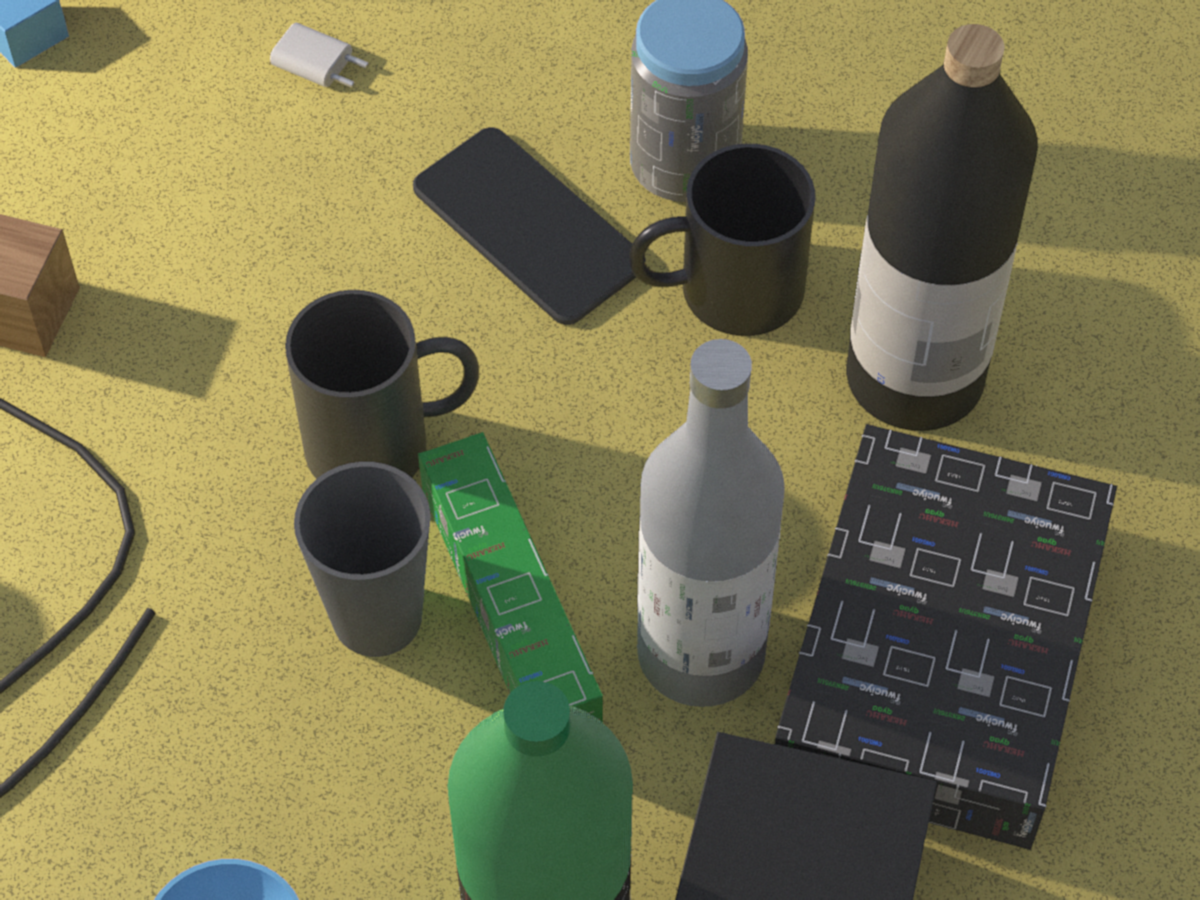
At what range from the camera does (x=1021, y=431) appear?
1611 millimetres

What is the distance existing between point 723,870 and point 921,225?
1.219 feet

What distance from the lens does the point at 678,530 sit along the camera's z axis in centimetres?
135.2

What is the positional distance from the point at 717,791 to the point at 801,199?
41.4 cm

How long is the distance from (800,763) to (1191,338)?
1.435 feet

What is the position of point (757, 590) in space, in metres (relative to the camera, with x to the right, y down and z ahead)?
(0.086, 0.077, 1.413)

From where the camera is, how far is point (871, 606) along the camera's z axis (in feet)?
4.857

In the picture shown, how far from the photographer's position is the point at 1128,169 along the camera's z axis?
5.641 feet

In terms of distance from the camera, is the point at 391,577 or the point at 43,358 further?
the point at 43,358

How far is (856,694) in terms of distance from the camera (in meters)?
1.451

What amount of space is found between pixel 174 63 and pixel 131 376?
256 millimetres

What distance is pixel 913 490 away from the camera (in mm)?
1521

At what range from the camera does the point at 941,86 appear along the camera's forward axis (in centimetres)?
139.0

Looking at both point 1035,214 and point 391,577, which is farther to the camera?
point 1035,214

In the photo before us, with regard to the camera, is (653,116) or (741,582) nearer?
(741,582)

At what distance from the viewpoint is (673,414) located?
63.68 inches

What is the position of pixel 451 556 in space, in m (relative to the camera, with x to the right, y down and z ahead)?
(-0.089, 0.064, 1.558)
